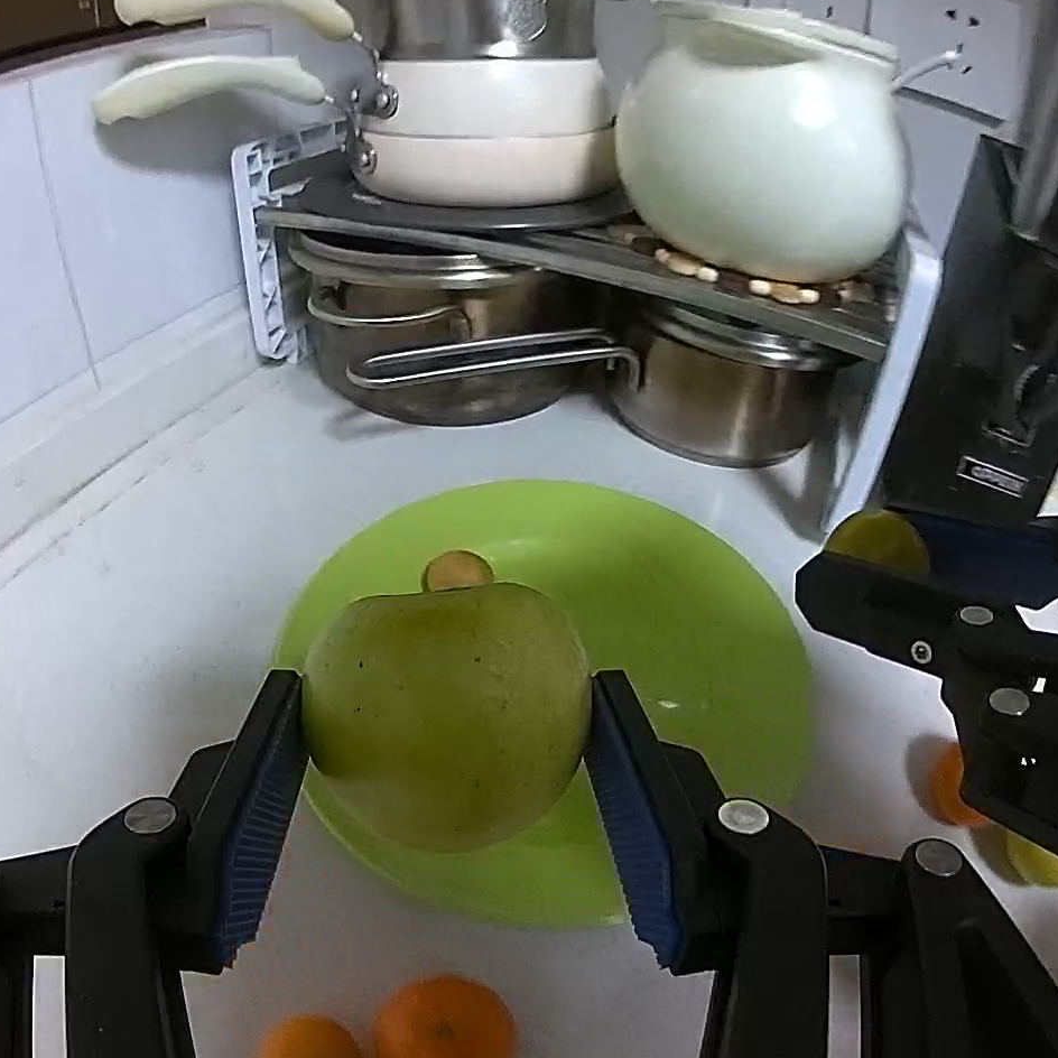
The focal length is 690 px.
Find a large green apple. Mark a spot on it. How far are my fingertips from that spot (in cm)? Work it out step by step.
Where the fingertips would meet: pixel (444, 689), depth ≈ 13.1 cm
Large green apple: pixel (448, 720), depth ≈ 9.5 cm
Ahead = object depth - fingertip depth = 9.5 - 13.1 = -3.6 cm
Right of the fingertips ≈ 0.1 cm
Down from the fingertips ≈ -0.5 cm
Distance = √(ahead² + right² + down²) = √((-3.6)² + 0.1² + (-0.5)²) = 3.6 cm
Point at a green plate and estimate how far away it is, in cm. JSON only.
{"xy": [723, 636], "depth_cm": 28.2}
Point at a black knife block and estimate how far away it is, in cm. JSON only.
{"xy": [1003, 389], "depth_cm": 25.2}
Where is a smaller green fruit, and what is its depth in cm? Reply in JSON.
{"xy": [880, 540], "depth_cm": 14.2}
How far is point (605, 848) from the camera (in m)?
0.213
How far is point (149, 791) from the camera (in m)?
0.239
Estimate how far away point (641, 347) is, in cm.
37.9
